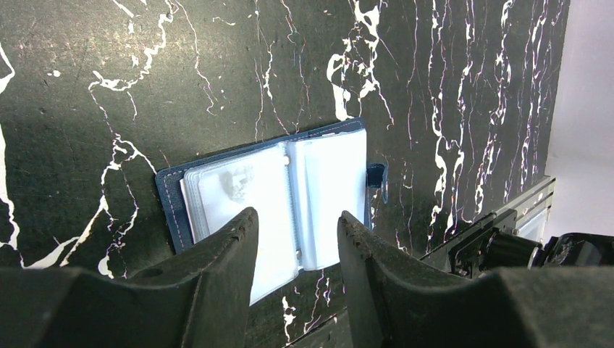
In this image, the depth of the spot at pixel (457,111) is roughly 0.344 m.
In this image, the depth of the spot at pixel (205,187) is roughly 0.167 m.
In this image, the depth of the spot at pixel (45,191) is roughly 0.136 m.
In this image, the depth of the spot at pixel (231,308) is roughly 0.091 m.
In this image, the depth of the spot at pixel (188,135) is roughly 0.170 m.
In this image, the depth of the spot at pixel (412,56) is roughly 0.277 m.
